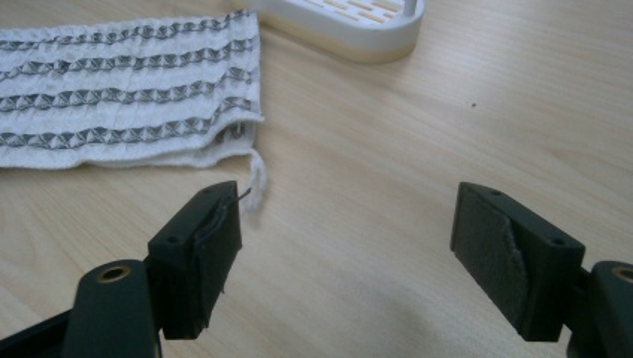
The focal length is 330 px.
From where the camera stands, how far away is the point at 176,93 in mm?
198

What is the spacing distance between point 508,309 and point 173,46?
24.1cm

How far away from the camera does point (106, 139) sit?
178 millimetres

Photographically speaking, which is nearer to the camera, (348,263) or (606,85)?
(348,263)

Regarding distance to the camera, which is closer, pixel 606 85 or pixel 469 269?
pixel 469 269

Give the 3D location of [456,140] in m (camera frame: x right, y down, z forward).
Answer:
(0.075, -0.020, 0.174)

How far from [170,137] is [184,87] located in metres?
0.042

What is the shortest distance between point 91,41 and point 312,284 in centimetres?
23.6

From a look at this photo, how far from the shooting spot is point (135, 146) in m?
0.175

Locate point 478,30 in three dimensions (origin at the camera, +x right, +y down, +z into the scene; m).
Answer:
(0.115, -0.105, 0.229)

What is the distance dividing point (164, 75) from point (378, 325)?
0.634 feet

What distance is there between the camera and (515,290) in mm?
71

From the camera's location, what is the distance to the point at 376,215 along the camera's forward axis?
0.152 m

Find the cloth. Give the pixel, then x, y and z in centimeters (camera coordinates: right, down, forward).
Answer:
(127, 97), at (-11.5, -5.0, 19.8)

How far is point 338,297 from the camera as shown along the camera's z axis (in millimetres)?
132

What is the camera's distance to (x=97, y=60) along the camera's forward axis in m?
0.220

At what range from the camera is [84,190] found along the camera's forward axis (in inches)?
6.69

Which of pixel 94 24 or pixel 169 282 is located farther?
pixel 94 24
